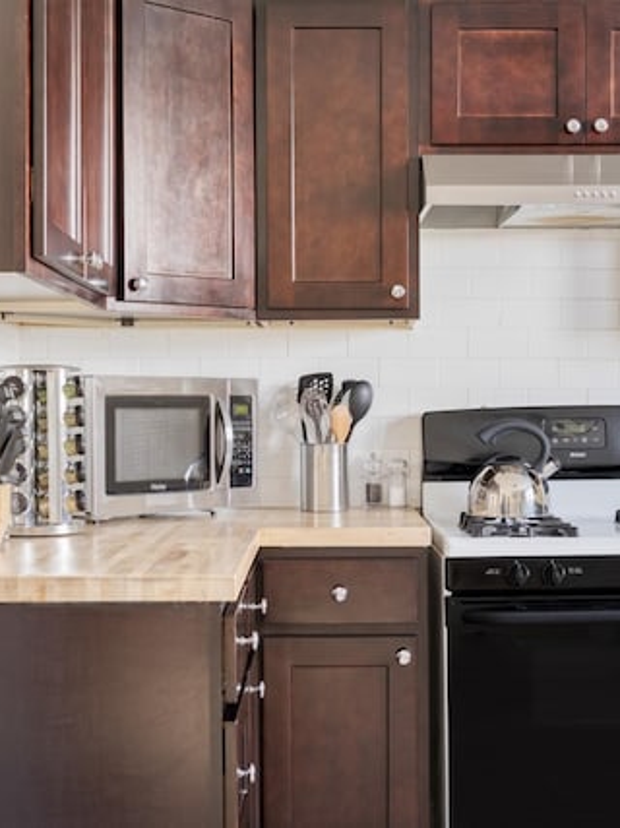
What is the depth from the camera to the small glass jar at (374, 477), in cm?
282.1
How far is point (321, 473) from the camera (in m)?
2.65
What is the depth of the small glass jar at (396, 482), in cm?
280.5
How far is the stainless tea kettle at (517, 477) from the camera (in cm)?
247.7
